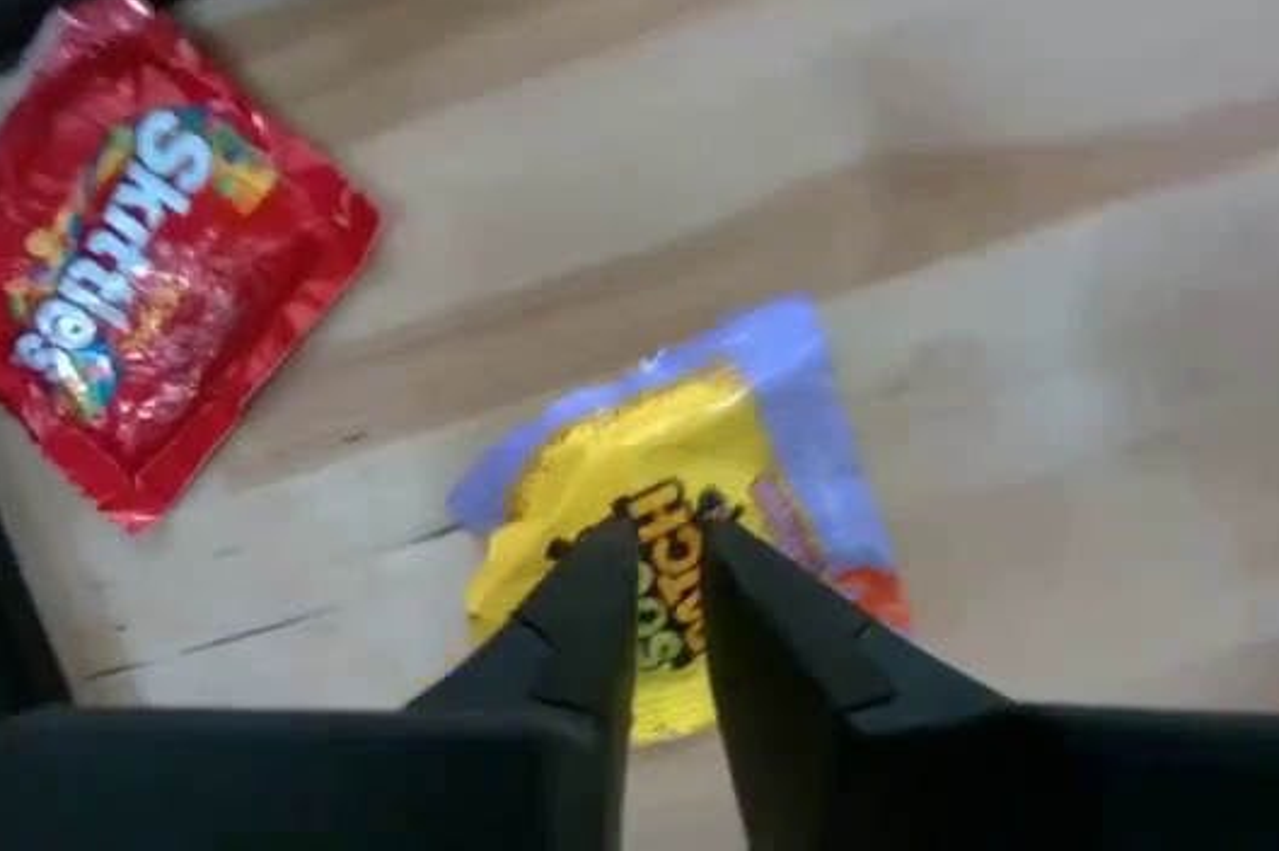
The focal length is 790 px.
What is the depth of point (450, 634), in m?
0.159
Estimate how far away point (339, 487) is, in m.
0.158
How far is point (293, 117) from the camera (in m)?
0.150
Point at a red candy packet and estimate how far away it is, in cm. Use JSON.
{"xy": [114, 247], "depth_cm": 14.6}
